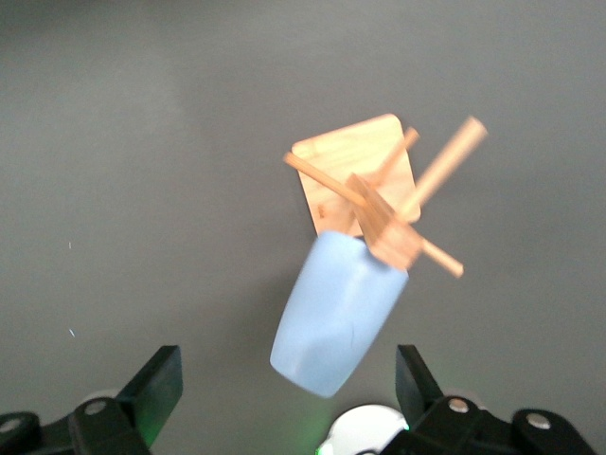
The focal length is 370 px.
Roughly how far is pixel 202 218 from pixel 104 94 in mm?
229

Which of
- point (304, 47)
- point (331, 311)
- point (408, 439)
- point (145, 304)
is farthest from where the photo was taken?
point (145, 304)

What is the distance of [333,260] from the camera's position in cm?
25.6

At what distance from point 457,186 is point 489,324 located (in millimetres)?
239

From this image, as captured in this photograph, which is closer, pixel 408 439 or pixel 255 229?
pixel 408 439

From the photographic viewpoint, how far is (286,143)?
0.54 metres

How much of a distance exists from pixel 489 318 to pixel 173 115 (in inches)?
23.20

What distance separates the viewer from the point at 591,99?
50.9cm

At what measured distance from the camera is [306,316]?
25.3 cm

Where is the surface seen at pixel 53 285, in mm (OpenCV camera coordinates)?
(-427, 96, 614)

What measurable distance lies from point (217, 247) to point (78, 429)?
0.50 metres

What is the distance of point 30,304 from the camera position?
625mm

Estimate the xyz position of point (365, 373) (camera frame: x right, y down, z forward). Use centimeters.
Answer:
(10.4, 24.8, 63.0)

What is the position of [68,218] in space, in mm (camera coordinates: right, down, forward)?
(-381, -17, 584)

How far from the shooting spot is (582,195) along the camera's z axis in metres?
0.54

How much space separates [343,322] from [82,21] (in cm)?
55.8

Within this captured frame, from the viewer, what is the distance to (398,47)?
504mm

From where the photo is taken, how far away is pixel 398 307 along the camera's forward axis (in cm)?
59.8

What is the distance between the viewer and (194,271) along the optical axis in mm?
597

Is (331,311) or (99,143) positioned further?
(99,143)

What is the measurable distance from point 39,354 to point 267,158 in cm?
54.3

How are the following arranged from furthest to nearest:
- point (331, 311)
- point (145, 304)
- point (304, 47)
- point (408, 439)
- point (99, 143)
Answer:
point (145, 304) → point (99, 143) → point (304, 47) → point (331, 311) → point (408, 439)

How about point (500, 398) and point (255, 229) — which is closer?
point (255, 229)
